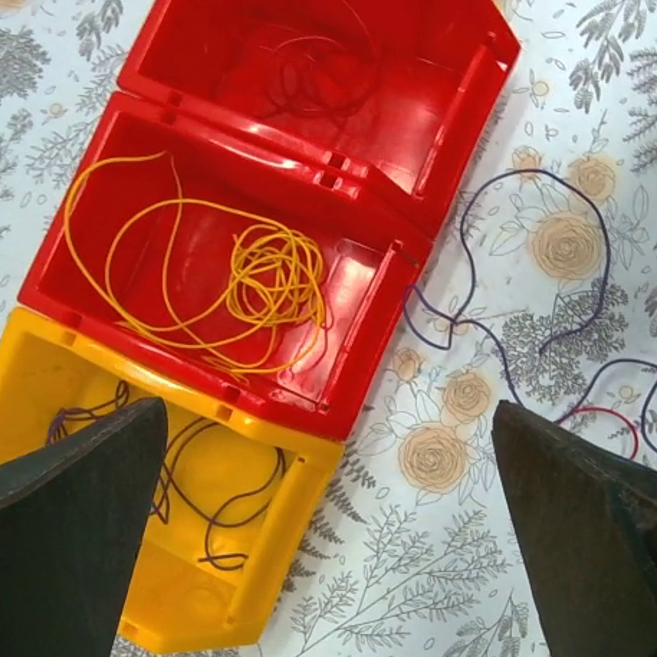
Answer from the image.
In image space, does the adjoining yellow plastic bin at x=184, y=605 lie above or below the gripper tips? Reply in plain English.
The adjoining yellow plastic bin at x=184, y=605 appears below the gripper tips in the shot.
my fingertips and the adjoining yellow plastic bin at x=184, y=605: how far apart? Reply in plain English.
Distance from the fingertips to the adjoining yellow plastic bin at x=184, y=605: 20 cm.
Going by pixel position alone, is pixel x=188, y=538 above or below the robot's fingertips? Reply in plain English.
In the frame, pixel x=188, y=538 is below the robot's fingertips.
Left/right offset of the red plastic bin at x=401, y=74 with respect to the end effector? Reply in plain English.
Relative to the jaws, the side-to-side position of the red plastic bin at x=401, y=74 is 4 cm to the right.
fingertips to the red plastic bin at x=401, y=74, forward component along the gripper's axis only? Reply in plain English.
Projected onto the approach axis, the distance from the fingertips to the red plastic bin at x=401, y=74 comes to 27 cm.
